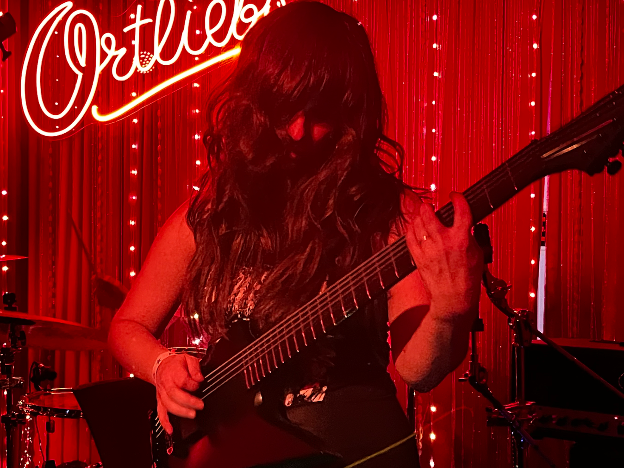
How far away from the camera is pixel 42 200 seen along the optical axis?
3910 millimetres

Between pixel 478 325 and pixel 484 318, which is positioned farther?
pixel 484 318

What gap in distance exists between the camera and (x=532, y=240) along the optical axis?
357 centimetres

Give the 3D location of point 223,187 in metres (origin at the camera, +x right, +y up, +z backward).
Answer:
(-0.18, 0.10, -1.61)

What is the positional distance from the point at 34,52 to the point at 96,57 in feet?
1.12

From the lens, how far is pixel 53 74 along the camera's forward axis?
3922mm

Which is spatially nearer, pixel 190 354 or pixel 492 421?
pixel 190 354

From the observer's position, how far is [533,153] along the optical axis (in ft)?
4.15

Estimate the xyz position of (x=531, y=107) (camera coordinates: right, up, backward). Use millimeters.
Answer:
(975, 563, -3583)

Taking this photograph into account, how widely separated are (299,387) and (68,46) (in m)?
2.91

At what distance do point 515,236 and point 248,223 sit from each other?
2.27 metres

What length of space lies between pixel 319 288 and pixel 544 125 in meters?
2.46

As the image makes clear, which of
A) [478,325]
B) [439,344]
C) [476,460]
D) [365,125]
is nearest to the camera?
[439,344]

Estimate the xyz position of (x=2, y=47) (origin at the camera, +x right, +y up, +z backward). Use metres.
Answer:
(-1.02, 0.62, -2.58)

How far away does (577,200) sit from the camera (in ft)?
11.6

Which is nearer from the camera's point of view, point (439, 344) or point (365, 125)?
point (439, 344)

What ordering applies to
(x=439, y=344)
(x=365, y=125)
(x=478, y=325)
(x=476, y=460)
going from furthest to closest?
(x=476, y=460)
(x=478, y=325)
(x=365, y=125)
(x=439, y=344)

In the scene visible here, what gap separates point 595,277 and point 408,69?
4.12 feet

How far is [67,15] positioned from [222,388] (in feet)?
9.74

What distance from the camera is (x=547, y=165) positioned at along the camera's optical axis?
1.26 m

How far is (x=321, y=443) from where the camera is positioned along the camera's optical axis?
1.28 m

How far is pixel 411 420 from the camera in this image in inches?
115

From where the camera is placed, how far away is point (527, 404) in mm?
2623
